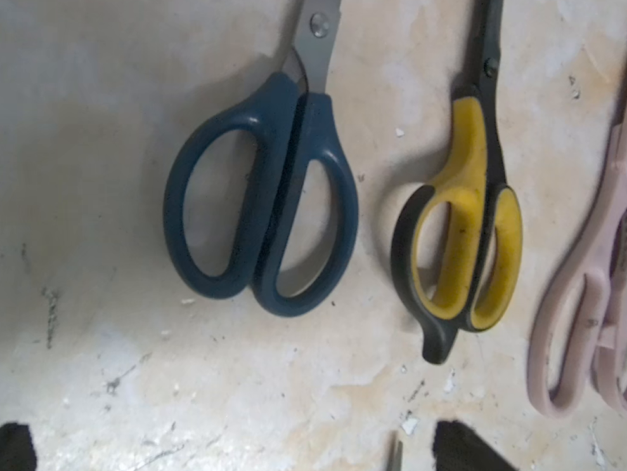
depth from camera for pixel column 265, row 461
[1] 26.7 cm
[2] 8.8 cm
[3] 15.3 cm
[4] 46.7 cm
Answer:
[3] 15.3 cm
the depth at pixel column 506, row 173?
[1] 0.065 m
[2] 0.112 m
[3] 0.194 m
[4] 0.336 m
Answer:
[3] 0.194 m
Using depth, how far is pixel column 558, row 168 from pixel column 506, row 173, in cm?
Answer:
3.2 cm.
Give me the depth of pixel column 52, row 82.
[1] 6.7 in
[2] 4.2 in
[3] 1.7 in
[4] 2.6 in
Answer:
[2] 4.2 in
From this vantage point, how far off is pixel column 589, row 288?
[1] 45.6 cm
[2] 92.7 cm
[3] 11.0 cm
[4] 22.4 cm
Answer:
[4] 22.4 cm
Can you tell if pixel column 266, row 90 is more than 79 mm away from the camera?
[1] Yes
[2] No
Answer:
[1] Yes
